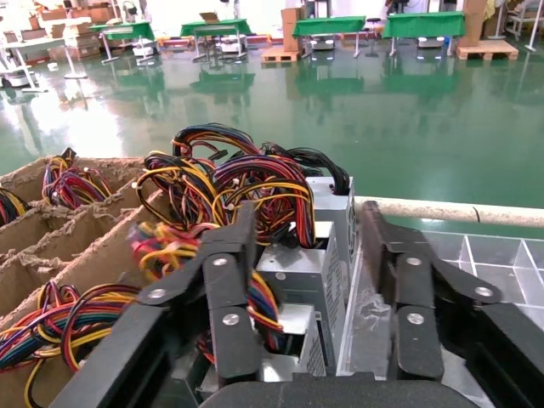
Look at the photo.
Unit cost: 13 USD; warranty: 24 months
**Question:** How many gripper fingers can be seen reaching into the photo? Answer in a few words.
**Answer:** Two gripper fingers

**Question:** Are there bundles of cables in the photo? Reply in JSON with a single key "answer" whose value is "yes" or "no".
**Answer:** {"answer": "yes"}

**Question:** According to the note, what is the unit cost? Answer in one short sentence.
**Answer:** The unit cost is 13 USD.

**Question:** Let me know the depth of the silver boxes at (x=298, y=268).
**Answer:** ~0.32 metres

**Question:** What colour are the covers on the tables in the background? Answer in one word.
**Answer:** Green

